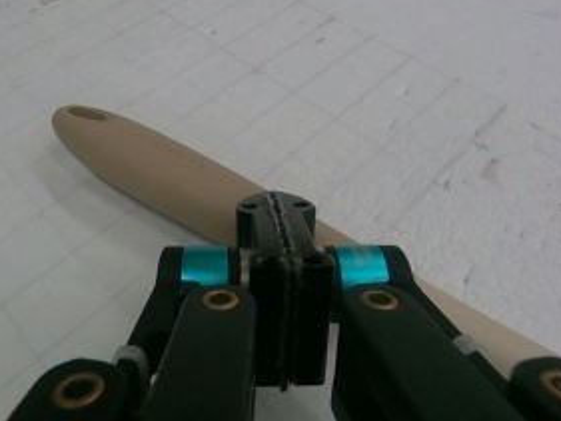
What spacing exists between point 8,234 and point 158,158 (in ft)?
0.177

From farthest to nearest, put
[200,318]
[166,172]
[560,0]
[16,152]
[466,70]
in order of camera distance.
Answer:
[560,0] → [466,70] → [16,152] → [166,172] → [200,318]

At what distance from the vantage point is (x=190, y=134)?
5.84 inches

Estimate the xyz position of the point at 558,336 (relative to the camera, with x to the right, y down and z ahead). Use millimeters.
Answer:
(69, 32, 118)

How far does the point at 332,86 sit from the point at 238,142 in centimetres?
4.5

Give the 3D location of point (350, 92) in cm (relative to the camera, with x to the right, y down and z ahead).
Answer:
(2.5, -4.4, 16.5)

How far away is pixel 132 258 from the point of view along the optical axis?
0.120m

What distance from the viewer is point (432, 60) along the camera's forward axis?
0.178 metres

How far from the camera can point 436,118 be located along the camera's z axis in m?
0.160

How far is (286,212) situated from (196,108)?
0.080 metres

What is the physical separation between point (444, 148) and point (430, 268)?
47 mm

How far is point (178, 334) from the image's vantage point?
0.198 ft

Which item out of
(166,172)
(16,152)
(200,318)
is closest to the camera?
(200,318)

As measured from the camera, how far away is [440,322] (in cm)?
7.5

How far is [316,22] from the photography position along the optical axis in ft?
0.621

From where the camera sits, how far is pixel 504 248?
0.430 feet

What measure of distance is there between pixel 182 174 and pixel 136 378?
0.059m

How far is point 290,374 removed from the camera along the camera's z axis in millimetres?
80

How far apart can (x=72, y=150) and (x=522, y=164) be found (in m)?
0.144

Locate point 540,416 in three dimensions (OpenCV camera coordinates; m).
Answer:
(0.031, 0.025, 0.056)

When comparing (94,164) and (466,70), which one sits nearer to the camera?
(94,164)

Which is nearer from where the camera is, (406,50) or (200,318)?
(200,318)
